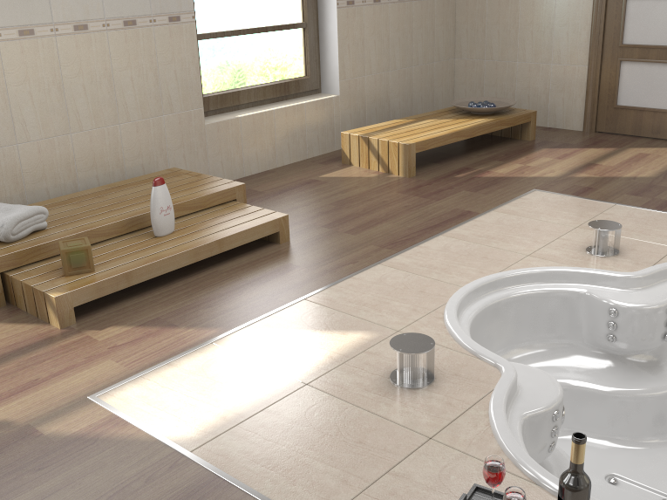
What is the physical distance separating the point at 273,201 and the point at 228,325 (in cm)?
168

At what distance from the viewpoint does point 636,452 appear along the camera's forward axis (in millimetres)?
3205

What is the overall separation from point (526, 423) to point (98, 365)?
58.4 inches

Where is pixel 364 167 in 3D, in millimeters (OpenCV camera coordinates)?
(207, -556, 5252)

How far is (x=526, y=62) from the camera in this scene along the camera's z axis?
6258 millimetres

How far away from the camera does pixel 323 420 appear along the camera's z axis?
2363mm

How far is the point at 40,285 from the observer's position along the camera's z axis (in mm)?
3102

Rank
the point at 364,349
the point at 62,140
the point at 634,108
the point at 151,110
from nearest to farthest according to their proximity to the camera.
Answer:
the point at 364,349 < the point at 62,140 < the point at 151,110 < the point at 634,108

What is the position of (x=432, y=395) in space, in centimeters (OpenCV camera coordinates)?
(32, 47, 247)

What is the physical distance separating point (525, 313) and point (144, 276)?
5.43 ft

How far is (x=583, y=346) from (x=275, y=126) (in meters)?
2.70

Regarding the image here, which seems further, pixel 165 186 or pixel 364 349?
pixel 165 186

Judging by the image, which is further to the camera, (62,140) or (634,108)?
(634,108)

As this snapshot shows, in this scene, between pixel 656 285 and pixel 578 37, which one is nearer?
pixel 656 285

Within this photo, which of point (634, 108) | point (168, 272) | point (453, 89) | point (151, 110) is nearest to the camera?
point (168, 272)

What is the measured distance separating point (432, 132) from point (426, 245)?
1.64 meters

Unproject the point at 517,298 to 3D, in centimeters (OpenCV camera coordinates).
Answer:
(80, 21, 334)

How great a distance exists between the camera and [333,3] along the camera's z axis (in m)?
5.48

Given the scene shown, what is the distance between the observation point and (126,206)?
384cm

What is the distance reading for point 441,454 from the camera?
218 cm

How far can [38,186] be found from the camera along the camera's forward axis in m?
4.07

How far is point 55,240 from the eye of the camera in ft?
11.1

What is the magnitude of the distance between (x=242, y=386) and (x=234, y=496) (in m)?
0.57
